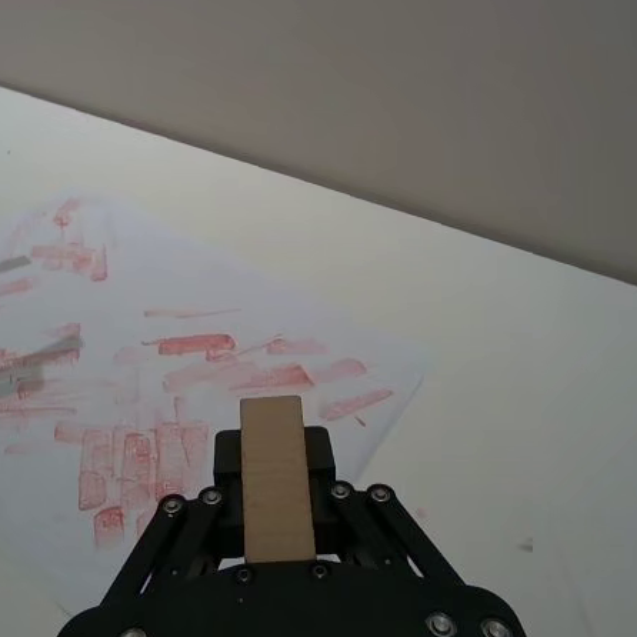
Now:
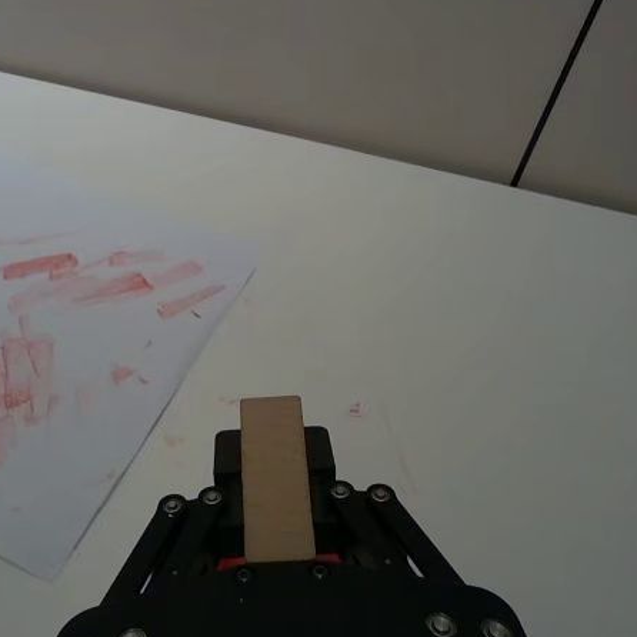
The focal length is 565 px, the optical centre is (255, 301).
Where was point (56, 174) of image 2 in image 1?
[215, 247]
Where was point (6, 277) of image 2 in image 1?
[162, 352]
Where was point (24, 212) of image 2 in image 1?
[183, 283]
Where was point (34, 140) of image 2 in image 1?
[194, 210]
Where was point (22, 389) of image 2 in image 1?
[173, 480]
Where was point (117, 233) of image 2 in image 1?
[276, 317]
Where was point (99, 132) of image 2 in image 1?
[258, 207]
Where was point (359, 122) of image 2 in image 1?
[536, 223]
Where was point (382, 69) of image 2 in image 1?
[574, 171]
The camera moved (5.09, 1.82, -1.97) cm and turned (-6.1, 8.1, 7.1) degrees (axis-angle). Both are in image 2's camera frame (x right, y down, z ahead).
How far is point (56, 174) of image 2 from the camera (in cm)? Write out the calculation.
Match in image 1: (215, 247)
Lens distortion: small
Corrected for the turn = (215, 247) rotated by (6.1, -8.1, -7.1) degrees = (122, 194)
Parallax in x = 122 - 56 = 66 px
Pixels from centre = 122 - 255 = -133 px
Depth = (focal length * move right - pixels from centre * move ahead) / parallax = (565 * 5.09 - (-133) * (-1.97)) / 66 = (2875.85 - 262.01) / 66 = 2613.84 / 66 = 39.6 cm
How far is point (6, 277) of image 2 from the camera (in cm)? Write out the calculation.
Match in image 1: (162, 352)
Lens distortion: small
Corrected for the turn = (162, 352) rotated by (6.1, -8.1, -7.1) degrees = (82, 309)
Parallax in x = 82 - 6 = 76 px
Pixels from centre = 82 - 255 = -173 px
Depth = (focal length * move right - pixels from centre * move ahead) / parallax = (565 * 5.09 - (-173) * (-1.97)) / 76 = (2875.85 - 340.81) / 76 = 2535.04 / 76 = 33.4 cm
